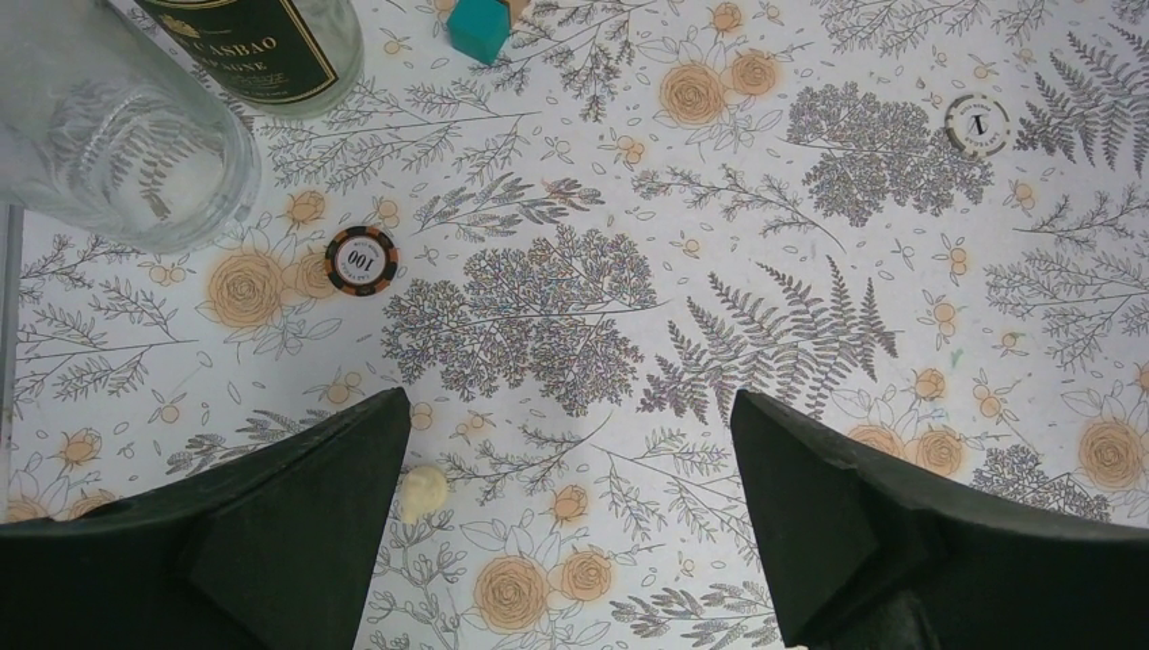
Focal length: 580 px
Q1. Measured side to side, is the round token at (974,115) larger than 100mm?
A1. no

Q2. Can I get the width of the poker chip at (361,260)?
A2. 39mm

